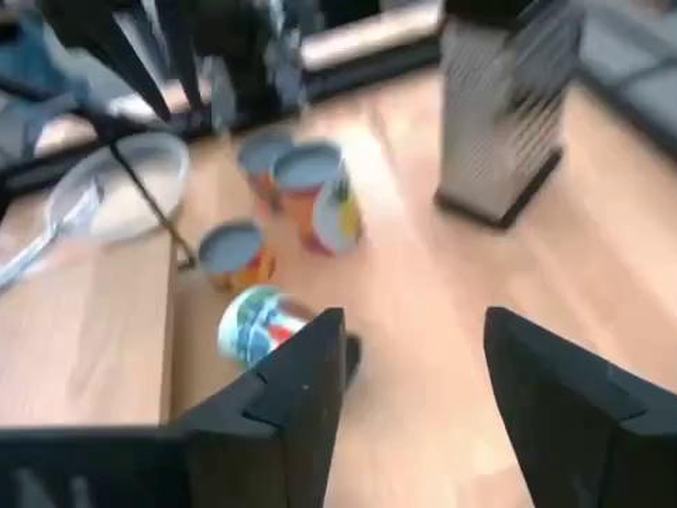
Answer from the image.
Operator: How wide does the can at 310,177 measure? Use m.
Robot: 0.059 meters
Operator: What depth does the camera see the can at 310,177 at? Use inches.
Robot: 15.2 inches
